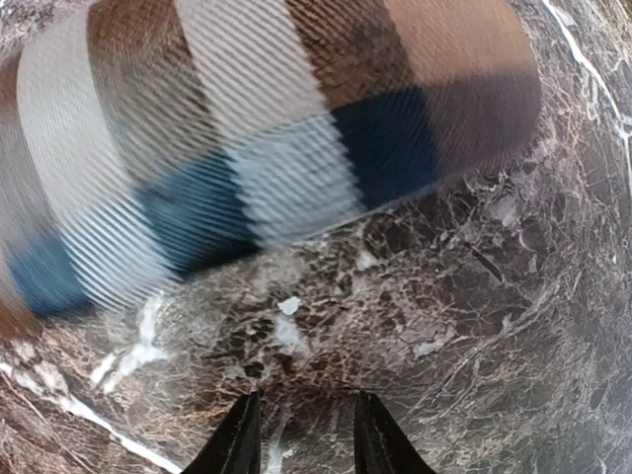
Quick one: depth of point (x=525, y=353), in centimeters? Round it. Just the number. 11
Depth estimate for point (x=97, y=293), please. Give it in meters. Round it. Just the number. 0.09
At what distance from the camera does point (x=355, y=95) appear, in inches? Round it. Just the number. 3
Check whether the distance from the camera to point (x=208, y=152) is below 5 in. Yes
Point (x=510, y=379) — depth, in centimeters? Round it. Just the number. 11
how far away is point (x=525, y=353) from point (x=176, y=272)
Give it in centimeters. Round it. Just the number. 13
